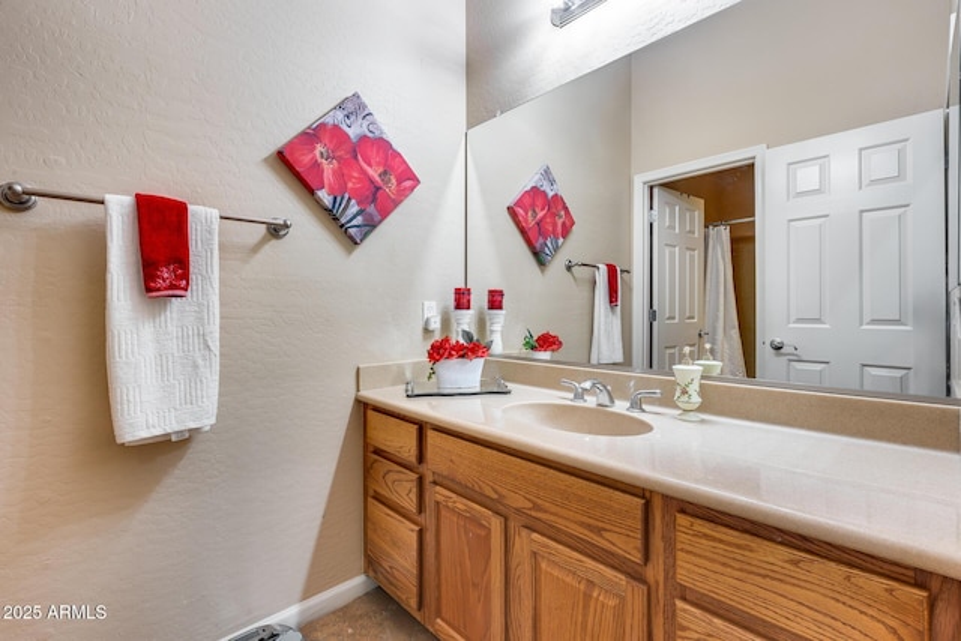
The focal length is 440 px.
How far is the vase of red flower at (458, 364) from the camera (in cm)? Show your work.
Edge pixels: (426, 354), (489, 354)
Real span ~ 22.3 cm
Span in pixels = 489 - 426 = 63 px
Depth = focal length * real span / span in pixels = 440 * 22.3 / 63 = 155.7 cm
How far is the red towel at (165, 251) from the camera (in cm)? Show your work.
Edge pixels: (161, 195), (165, 297)
Real span ~ 26.7 cm
Span in pixels = sqrt((165 - 161)**2 + (297 - 195)**2) = 102 px
Depth = focal length * real span / span in pixels = 440 * 26.7 / 102 = 115.2 cm
